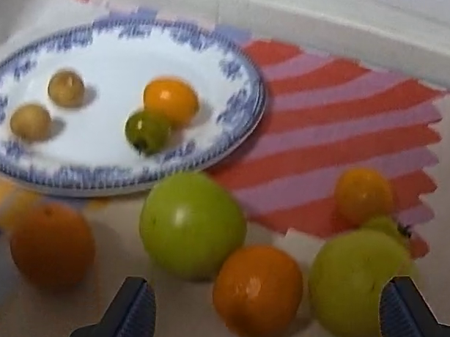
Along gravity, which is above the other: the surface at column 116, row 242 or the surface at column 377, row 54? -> the surface at column 377, row 54
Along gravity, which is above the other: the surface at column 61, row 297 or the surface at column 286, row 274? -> the surface at column 286, row 274
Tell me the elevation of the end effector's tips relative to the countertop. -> roughly 73 mm
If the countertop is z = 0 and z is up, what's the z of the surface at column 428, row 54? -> roughly 36 mm
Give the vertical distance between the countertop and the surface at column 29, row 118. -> roughly 21 mm
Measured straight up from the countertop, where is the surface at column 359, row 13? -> roughly 49 mm
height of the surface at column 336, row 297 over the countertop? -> roughly 34 mm
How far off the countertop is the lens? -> roughly 185 mm
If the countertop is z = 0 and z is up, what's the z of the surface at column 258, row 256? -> roughly 34 mm
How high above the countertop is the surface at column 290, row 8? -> roughly 41 mm
